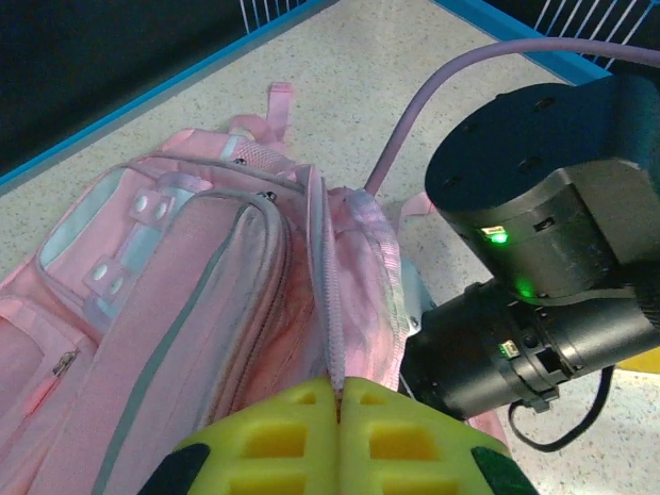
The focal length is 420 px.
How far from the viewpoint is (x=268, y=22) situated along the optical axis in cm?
57.7

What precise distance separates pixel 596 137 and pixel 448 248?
11.96 inches

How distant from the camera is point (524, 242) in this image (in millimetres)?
128

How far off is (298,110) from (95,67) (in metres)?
0.230

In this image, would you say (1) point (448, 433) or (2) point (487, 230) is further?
(2) point (487, 230)

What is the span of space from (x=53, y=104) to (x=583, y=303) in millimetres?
531

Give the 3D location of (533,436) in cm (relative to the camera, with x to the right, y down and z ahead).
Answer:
(16.5, 15.4, 33.1)

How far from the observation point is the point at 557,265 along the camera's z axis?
13.3 cm

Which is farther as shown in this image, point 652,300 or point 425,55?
point 425,55

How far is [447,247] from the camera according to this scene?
0.410 meters

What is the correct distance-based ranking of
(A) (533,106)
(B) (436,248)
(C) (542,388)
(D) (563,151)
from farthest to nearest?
(B) (436,248)
(C) (542,388)
(A) (533,106)
(D) (563,151)

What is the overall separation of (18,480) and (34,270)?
0.520 ft

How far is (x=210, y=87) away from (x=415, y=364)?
1.455ft

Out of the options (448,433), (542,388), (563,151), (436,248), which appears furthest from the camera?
(436,248)

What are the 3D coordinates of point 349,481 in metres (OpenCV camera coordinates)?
(0.003, 0.031, 0.055)

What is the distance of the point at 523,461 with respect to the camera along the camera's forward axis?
0.323m

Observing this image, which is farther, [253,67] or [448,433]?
[253,67]

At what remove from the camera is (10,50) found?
0.396 m

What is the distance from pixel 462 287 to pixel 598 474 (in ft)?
0.585

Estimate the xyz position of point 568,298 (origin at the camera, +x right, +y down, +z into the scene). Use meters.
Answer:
(0.083, 0.018, 0.143)

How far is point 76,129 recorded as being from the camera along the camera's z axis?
19.14 inches

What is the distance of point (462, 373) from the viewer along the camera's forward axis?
0.615 ft

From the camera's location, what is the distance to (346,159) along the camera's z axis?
1.510ft
